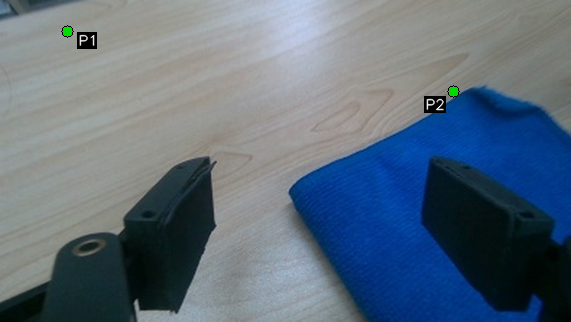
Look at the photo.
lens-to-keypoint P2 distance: 0.200 m.
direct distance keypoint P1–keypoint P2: 0.264 m.
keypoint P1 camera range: 0.216 m.
